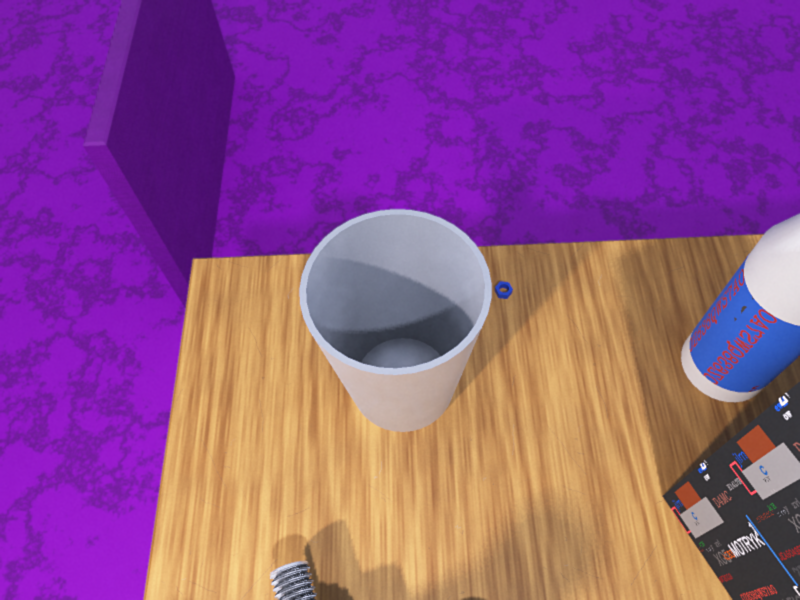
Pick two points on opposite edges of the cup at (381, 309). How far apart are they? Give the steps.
Actual span ≈ 8.5 cm
Endpoints: (302, 276), (472, 349)
Apparent span = sqrt((472 - 302)^2 + (349 - 276)^2) = 185 px
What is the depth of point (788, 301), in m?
0.305
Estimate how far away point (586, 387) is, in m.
0.403
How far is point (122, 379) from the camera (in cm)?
141.8
